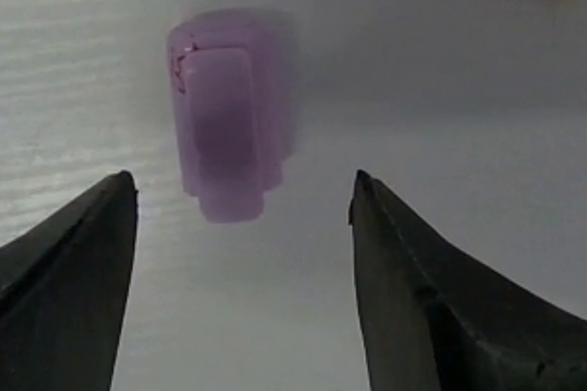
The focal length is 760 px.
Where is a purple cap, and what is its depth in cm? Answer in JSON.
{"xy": [224, 56], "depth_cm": 16.1}
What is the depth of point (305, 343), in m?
0.20
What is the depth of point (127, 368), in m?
0.20
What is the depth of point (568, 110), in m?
0.18
